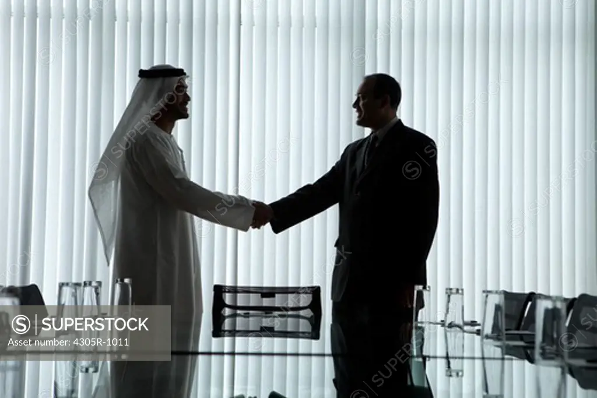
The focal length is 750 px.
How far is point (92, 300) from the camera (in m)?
1.622
